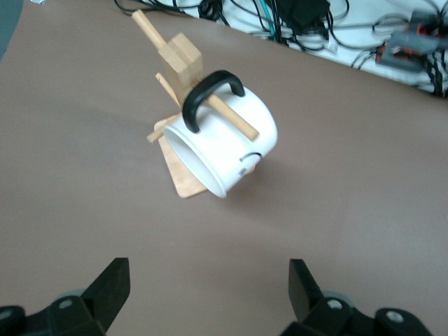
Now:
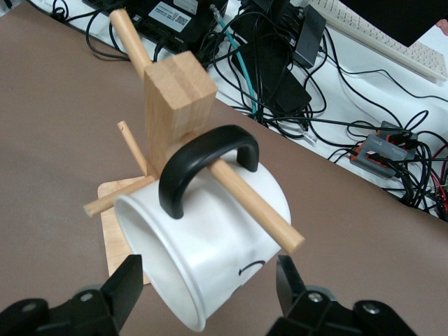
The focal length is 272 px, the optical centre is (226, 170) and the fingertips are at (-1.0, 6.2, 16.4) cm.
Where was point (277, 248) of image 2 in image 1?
[266, 145]
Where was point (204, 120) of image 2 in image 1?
[201, 71]
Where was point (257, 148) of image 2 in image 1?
[240, 82]
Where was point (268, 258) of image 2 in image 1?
[262, 151]
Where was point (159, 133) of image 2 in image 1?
[177, 85]
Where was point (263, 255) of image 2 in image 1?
[257, 149]
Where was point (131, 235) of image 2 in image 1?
[179, 151]
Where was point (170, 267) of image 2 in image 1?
[200, 163]
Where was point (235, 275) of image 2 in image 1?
[238, 162]
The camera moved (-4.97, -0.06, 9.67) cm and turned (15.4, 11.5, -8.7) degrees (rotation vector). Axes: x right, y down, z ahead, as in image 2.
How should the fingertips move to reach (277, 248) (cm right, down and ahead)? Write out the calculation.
In image 1: (266, 145)
Lens distortion: small
Without the rotation = (266, 145) rotated by (-15.4, -11.5, 8.7) degrees = (209, 221)
Shift in x = 209 - 277 = -68 px
Pixels from centre = 209 - 226 = -17 px
Depth = (focal length * move right - pixels from centre * move ahead) / shift = (272 * (-4.97) - (-17) * 9.67) / (-68) = (-1351.84 - (-164.39)) / (-68) = -1187.45 / (-68) = 17.5 cm
Right of the camera = (x - centre x) * depth / focal length = (277 - 226) * 17.5 / 272 = 3.3 cm
Down from the camera = (y - centre y) * depth / focal length = (248 - 170) * 17.5 / 272 = 5.0 cm
From the fingertips = (right, down, depth) - fingertips = (3.3, 5.0, 17.5) - (-1.0, 6.2, 16.4) = (4.3, -1.2, 1.1) cm
Between the fingers? maybe
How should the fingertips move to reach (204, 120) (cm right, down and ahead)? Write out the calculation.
In image 1: (201, 71)
Lens distortion: small
Without the rotation = (201, 71) rotated by (-15.4, -11.5, 8.7) degrees = (157, 140)
Shift in x = 157 - 204 = -47 px
Pixels from centre = 157 - 226 = -69 px
Depth = (focal length * move right - pixels from centre * move ahead) / shift = (272 * (-4.97) - (-69) * 9.67) / (-47) = (-1351.84 - (-667.23)) / (-47) = -684.61 / (-47) = 14.6 cm
Right of the camera = (x - centre x) * depth / focal length = (204 - 226) * 14.6 / 272 = -1.2 cm
Down from the camera = (y - centre y) * depth / focal length = (120 - 170) * 14.6 / 272 = -2.7 cm
From the fingertips = (right, down, depth) - fingertips = (-1.2, -2.7, 14.6) - (-1.0, 6.2, 16.4) = (-0.2, -8.9, -1.8) cm
Between the fingers? no
